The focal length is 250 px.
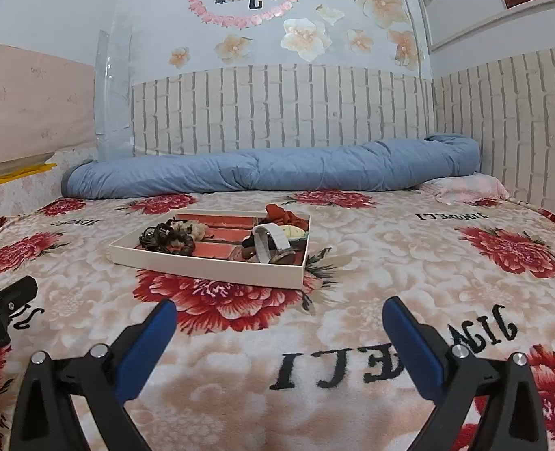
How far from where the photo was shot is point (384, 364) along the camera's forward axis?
183 mm

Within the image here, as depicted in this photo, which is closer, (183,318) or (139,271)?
(183,318)

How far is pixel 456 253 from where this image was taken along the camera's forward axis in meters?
0.368

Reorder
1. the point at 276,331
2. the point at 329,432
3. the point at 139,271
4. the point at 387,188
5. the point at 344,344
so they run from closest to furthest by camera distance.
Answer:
the point at 329,432 → the point at 344,344 → the point at 276,331 → the point at 139,271 → the point at 387,188

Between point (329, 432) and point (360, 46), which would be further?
point (360, 46)

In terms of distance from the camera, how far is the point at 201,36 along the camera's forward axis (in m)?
1.084

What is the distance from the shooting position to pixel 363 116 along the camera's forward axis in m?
1.239

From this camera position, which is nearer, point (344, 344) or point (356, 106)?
point (344, 344)

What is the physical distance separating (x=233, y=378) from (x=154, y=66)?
5.212 feet

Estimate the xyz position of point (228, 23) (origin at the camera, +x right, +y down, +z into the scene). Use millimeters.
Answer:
(-282, -1151, 1061)

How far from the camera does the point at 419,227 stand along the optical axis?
0.503 m

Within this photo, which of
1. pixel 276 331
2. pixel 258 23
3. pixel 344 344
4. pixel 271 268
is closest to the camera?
pixel 344 344

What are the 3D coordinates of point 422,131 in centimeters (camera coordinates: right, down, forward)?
(87.2, -56.5, 124.9)

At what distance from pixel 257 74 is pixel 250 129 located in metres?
0.316

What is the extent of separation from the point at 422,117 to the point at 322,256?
1331 mm

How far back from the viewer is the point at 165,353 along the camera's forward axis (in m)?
0.202

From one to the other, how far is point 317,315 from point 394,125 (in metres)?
1.348

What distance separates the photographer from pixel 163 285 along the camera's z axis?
0.324 meters

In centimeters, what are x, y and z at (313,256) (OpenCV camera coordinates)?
(6.0, 5.2, 41.4)

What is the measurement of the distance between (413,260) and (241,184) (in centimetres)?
69.5

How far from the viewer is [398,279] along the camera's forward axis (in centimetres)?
31.5

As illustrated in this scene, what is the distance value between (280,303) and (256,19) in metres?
1.476

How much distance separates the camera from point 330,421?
0.442 ft
